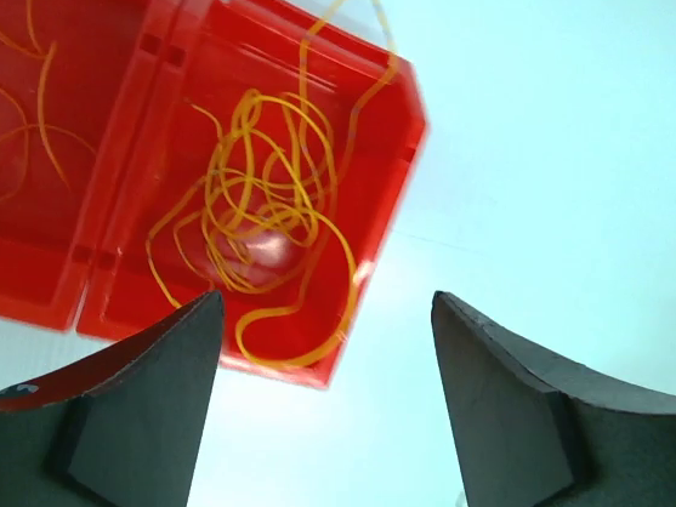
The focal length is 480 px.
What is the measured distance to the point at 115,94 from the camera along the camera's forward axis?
247 mm

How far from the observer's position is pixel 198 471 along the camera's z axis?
31.2 cm

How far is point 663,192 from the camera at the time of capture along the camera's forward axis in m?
0.395

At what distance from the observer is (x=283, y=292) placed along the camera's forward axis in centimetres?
30.0

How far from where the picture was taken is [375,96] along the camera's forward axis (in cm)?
26.6

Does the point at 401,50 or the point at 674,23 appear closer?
the point at 401,50

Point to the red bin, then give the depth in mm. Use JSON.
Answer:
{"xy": [123, 191], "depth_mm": 202}

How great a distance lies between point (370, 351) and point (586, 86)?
0.824ft

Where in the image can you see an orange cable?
[4, 90]

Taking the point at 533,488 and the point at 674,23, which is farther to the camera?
the point at 674,23

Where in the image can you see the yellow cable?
(274, 209)

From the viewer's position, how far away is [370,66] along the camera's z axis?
9.88 inches

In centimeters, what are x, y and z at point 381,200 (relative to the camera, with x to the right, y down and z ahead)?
(2.2, -2.7, 24.5)

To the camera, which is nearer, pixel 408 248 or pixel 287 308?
pixel 287 308

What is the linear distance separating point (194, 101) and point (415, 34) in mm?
146

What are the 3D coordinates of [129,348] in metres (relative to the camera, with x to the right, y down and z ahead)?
(-0.043, 0.020, 0.097)

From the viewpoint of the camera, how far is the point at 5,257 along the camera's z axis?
0.224 meters

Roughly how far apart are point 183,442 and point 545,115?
0.331 m

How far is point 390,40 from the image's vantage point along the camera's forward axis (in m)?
0.297

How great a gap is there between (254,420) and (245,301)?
0.086m
